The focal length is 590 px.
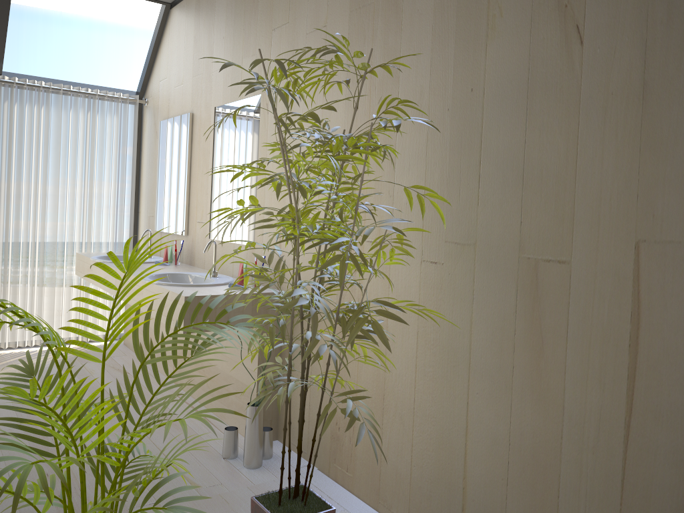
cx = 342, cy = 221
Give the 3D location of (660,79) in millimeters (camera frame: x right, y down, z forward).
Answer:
(819, -363, 1518)

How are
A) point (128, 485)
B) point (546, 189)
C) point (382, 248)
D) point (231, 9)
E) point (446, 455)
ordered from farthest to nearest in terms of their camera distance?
point (231, 9)
point (446, 455)
point (382, 248)
point (546, 189)
point (128, 485)

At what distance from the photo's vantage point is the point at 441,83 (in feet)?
7.11

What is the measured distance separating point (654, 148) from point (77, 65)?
48.2 feet

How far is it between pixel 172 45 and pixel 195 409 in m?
3.81

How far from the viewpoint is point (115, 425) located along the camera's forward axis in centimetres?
140

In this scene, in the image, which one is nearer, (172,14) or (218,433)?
(218,433)

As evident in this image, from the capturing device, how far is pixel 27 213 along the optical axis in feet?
15.0

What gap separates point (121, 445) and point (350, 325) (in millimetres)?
638

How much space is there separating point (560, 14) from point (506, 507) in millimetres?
1534

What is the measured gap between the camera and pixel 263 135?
330cm

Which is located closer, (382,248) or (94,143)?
(382,248)

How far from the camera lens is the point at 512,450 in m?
1.86

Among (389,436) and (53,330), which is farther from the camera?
(389,436)

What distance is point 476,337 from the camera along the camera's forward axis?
1995 mm

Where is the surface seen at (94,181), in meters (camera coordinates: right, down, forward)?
(-2.02, -0.32, 4.83)

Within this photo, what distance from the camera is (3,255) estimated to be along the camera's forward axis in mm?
4535

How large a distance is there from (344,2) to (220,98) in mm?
1382

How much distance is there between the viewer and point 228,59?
371 centimetres

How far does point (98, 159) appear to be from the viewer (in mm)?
4889

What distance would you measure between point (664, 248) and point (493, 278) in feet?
1.83

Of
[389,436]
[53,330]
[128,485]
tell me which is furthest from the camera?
[389,436]

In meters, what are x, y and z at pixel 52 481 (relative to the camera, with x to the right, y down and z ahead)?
(-0.77, 0.70, 1.58)
